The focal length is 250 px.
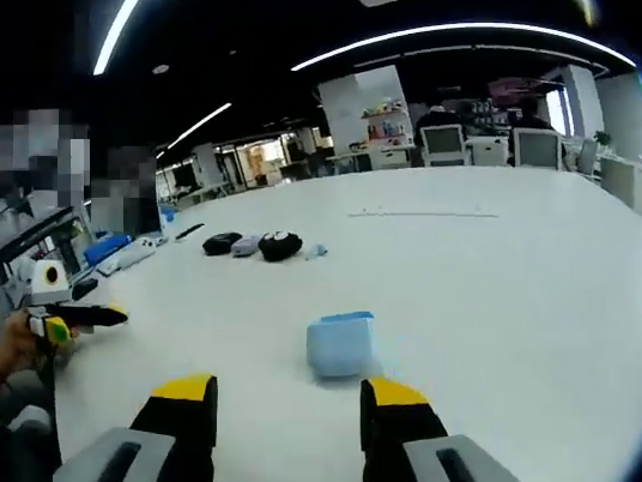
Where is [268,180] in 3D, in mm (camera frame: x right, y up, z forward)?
(-1106, 1324, 5302)

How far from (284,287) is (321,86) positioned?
580.0 centimetres

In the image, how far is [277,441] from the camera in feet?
0.36

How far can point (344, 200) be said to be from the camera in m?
0.62

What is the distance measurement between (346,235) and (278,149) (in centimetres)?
544.6

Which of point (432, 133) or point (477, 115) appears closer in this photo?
point (432, 133)

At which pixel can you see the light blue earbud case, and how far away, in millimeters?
(340, 344), 149 millimeters

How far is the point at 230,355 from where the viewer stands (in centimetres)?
19.1

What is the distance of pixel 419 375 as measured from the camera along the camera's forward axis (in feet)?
0.45

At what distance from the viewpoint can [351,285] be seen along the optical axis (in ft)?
0.85

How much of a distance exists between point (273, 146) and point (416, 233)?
18.146 feet

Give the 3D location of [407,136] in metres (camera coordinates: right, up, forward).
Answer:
(1.329, 1.579, 3.421)

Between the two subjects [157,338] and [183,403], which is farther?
[157,338]

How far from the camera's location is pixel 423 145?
2320mm

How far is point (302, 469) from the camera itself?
0.09 metres

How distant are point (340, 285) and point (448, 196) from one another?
1.202 feet

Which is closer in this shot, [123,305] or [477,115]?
[123,305]

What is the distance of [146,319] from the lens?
0.898 feet
